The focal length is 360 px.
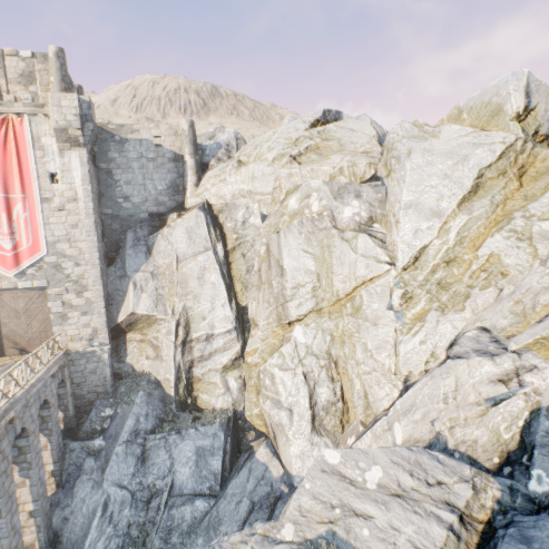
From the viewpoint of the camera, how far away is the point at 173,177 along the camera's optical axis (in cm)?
2531

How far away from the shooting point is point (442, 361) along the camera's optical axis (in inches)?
462

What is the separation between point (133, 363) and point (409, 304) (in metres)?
16.9

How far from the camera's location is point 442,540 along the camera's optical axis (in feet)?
20.2

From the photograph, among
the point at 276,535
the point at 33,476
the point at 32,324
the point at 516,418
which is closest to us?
the point at 276,535

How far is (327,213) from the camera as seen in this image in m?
18.6

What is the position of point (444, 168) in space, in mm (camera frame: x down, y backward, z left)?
(-4649, -16022, -7490)

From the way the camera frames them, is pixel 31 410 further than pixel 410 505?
Yes

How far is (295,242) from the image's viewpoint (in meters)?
18.9

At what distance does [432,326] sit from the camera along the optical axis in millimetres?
13412

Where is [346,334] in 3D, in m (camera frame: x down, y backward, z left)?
(2.68, -15.83, -3.20)

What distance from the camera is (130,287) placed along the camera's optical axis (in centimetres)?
2249

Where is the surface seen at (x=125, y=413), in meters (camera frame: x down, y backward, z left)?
(7.90, -19.80, 8.47)

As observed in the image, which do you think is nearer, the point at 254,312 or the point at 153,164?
the point at 254,312

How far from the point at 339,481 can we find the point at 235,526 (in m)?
10.3

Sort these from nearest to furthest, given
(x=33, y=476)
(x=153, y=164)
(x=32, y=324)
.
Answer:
(x=33, y=476)
(x=32, y=324)
(x=153, y=164)

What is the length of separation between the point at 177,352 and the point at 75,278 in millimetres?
7603

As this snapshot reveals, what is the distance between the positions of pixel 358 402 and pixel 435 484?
24.8 feet

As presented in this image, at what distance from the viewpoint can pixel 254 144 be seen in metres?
26.3

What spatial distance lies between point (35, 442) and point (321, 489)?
14.8 meters

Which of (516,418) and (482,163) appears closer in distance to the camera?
(516,418)

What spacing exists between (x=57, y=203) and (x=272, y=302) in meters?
13.8

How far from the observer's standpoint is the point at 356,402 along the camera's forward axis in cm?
1468
